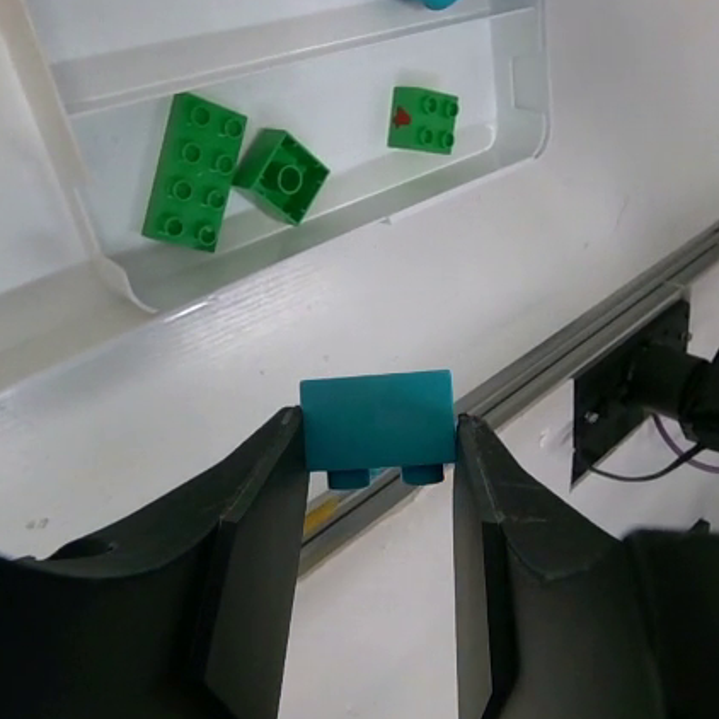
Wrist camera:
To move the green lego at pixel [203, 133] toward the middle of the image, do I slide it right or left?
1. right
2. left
1.
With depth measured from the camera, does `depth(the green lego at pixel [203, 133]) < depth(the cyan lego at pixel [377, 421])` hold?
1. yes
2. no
2.
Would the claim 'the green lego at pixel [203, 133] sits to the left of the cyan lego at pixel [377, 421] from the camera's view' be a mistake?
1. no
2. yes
1.
